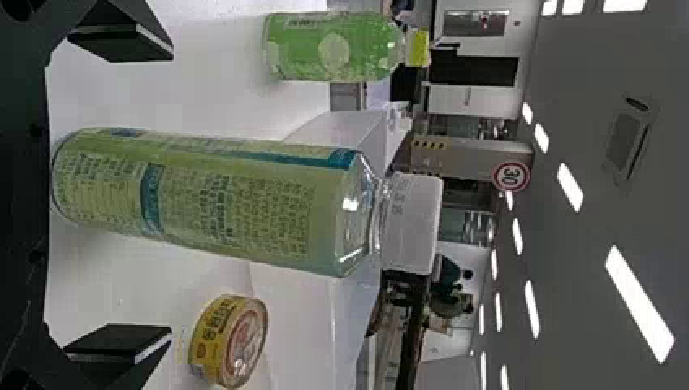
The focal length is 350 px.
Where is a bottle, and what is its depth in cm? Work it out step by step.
Location: (324, 46)
Edges: (265, 47), (403, 47)
Size in the image = 403 − 265 = 138 px
Physical size ≈ 12.9 cm
Distance = focal length × physical size / size in the image = 350 × 12.9 / 138 = 32.7 cm
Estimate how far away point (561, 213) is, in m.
5.142
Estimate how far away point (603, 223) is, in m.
3.858
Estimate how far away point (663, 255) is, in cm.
284.2
